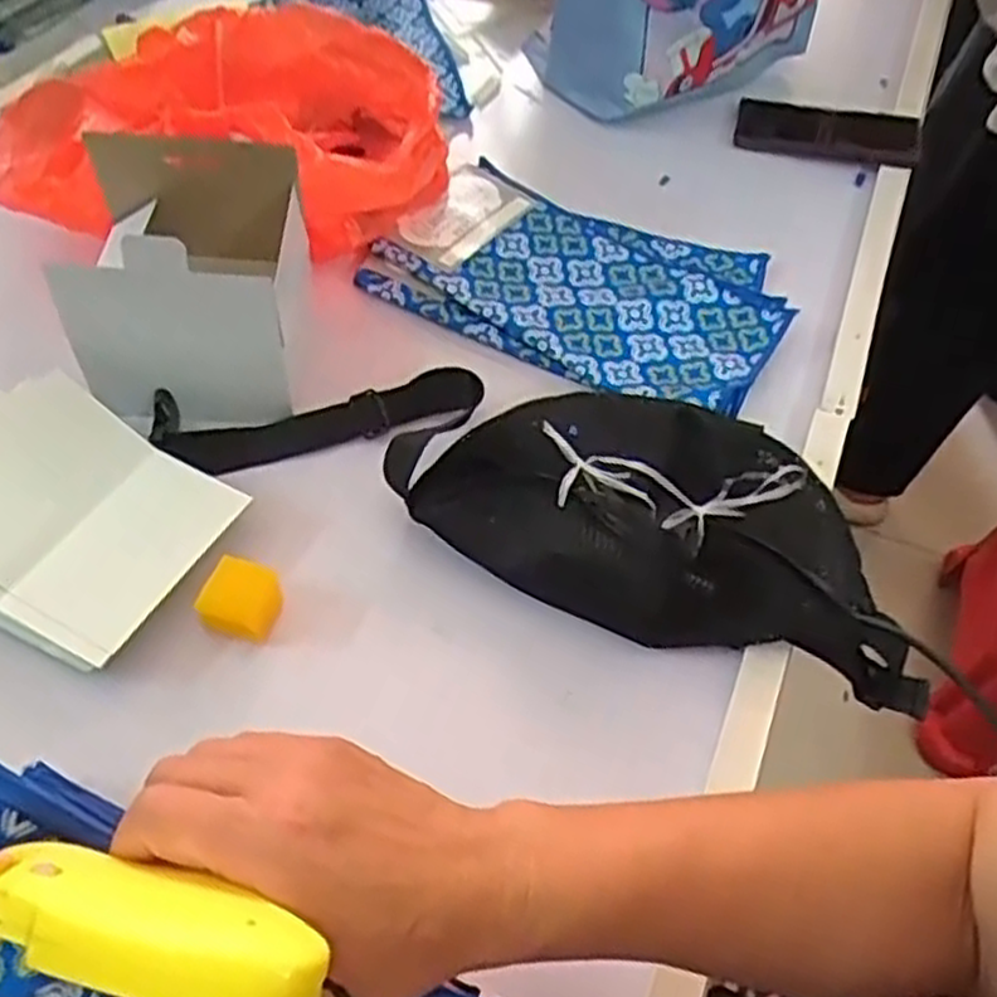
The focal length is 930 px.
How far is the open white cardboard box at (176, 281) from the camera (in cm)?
59.3
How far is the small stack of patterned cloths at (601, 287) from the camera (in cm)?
71.6
